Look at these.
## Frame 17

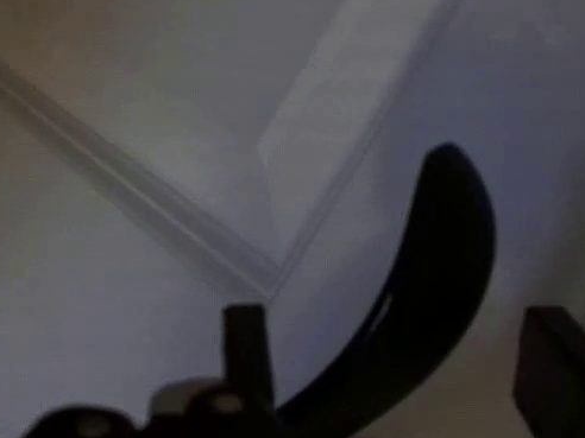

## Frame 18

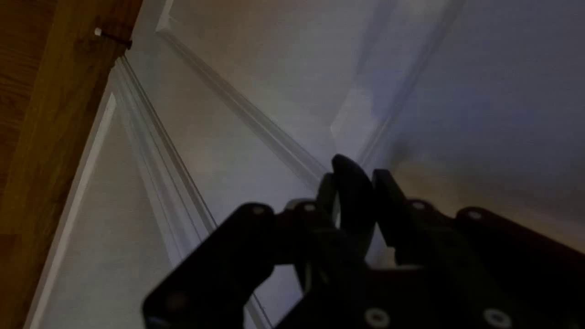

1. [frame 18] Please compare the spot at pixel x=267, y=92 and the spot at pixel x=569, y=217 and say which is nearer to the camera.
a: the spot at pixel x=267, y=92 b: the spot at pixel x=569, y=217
b
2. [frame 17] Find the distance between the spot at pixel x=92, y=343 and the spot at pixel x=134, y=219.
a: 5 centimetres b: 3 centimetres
a
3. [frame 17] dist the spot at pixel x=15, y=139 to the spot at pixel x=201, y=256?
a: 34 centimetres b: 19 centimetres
b
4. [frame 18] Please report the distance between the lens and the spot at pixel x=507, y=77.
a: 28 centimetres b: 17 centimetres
b
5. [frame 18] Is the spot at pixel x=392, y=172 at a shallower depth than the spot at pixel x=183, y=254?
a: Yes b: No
a
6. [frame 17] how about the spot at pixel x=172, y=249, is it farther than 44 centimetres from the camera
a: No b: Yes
a
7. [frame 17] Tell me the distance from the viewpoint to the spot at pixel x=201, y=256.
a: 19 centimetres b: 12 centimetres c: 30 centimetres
c
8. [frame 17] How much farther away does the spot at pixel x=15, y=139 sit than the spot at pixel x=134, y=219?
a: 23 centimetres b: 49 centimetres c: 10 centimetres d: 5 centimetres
c
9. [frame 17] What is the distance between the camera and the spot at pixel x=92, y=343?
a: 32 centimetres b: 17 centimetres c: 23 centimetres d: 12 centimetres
a
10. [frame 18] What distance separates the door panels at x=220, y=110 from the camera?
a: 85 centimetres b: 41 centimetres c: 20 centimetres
b
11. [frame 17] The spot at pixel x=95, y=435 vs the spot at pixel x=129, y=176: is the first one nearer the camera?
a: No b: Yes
b
